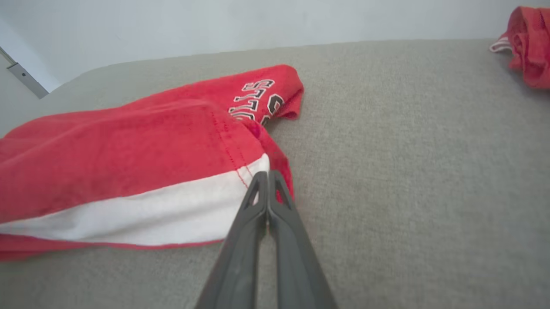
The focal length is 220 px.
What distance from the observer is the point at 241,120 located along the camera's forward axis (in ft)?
0.488

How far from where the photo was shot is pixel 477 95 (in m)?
0.178

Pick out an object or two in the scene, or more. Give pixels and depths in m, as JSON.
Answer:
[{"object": "garment", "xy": [127, 172], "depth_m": 0.128}]

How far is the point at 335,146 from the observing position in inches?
6.49

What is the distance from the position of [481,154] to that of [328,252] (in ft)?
0.402

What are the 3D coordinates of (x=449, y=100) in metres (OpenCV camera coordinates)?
(0.148, -0.046, 0.179)

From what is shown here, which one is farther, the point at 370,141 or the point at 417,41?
the point at 417,41

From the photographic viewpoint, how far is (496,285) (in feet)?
0.293

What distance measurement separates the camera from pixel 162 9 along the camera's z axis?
544mm

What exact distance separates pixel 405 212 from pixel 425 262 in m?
0.028

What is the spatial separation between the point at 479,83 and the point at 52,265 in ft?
1.285

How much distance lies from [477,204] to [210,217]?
15.3 cm

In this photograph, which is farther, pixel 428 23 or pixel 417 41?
pixel 428 23

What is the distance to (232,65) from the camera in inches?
13.14

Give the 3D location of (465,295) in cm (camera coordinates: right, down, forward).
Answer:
(9.0, 6.6, 9.0)

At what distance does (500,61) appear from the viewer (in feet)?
0.704

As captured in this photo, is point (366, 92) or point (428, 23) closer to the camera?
point (366, 92)

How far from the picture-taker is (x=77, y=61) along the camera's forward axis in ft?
2.543
